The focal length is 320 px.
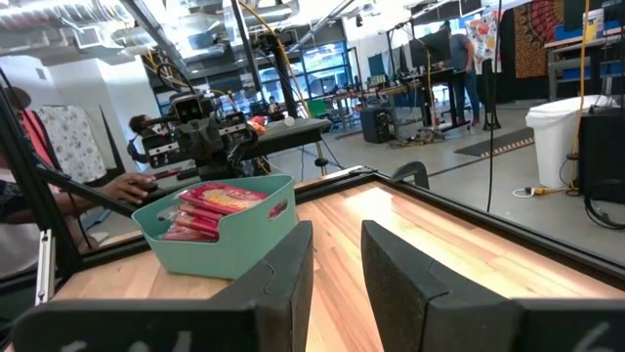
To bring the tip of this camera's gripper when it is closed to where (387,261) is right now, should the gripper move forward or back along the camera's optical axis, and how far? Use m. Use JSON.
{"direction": "back", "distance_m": 0.029}

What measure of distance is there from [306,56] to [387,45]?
1.352 m

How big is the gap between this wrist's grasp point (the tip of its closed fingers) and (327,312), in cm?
30.7

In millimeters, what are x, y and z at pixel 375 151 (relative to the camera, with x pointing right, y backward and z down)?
(961, -4629, -406)

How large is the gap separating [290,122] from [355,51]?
4.496 metres

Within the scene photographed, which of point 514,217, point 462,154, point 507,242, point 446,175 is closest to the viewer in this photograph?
point 507,242

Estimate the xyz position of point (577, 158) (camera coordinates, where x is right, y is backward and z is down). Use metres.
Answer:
(1.747, -2.036, -0.130)

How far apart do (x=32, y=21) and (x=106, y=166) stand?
195.9 cm

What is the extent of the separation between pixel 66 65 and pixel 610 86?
6.127m

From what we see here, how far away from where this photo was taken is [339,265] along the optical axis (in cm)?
47.4

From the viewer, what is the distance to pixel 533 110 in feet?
7.425

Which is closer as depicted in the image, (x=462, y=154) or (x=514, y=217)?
(x=514, y=217)

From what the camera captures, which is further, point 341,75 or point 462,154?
point 341,75

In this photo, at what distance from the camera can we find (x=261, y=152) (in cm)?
103.5

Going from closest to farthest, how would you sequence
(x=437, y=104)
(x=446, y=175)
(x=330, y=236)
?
1. (x=330, y=236)
2. (x=446, y=175)
3. (x=437, y=104)

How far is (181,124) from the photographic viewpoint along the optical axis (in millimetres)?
587

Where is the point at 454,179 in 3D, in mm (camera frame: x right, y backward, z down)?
(1335, -2901, 6)

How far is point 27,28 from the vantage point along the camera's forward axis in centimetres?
370.5

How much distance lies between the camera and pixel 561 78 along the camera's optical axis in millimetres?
4355

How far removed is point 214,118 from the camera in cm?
59.1

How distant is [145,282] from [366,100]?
16.633ft

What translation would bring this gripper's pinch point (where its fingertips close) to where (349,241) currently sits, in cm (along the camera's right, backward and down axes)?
(5.7, -43.2, 8.8)

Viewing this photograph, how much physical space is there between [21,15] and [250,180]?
469.8 cm

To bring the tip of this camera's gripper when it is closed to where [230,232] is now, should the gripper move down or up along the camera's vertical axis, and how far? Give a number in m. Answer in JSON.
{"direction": "down", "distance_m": 0.057}

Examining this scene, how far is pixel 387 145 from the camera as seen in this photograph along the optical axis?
4.813 m

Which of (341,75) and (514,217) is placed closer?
(514,217)

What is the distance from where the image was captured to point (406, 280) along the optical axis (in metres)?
0.068
